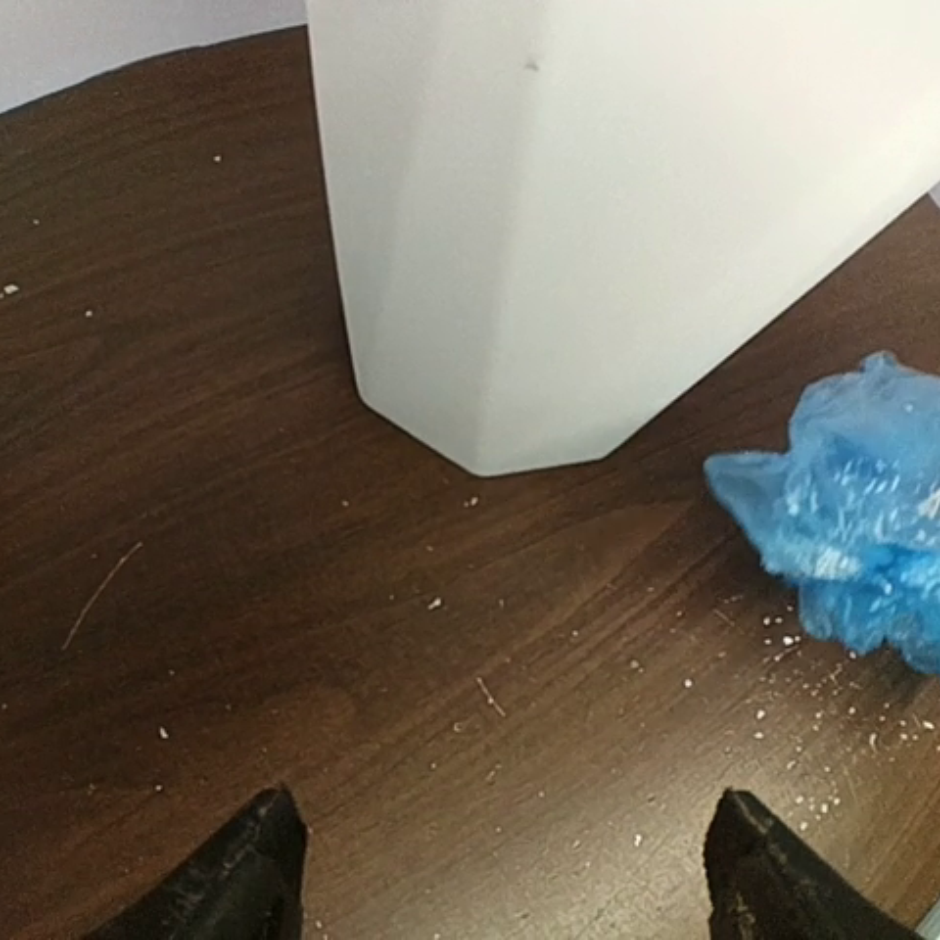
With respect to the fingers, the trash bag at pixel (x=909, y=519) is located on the right.
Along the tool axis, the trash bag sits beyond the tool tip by 12.3 centimetres.
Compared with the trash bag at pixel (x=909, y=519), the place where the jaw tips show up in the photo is lower.
